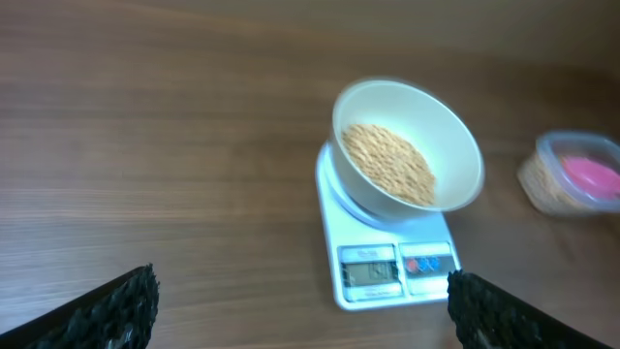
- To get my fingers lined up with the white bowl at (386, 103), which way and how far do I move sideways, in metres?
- 0.091 metres to the right
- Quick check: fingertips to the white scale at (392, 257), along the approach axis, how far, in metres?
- Around 0.193 metres
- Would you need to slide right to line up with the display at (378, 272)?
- Yes
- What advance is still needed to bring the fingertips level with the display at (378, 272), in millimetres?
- Around 177 millimetres
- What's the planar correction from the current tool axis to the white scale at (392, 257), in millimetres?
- 88 millimetres to the right; 155 millimetres down
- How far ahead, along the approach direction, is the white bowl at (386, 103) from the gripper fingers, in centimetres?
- Around 31.0 centimetres
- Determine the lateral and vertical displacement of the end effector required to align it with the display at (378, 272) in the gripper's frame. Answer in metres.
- 0.070 metres to the right; 0.162 metres down
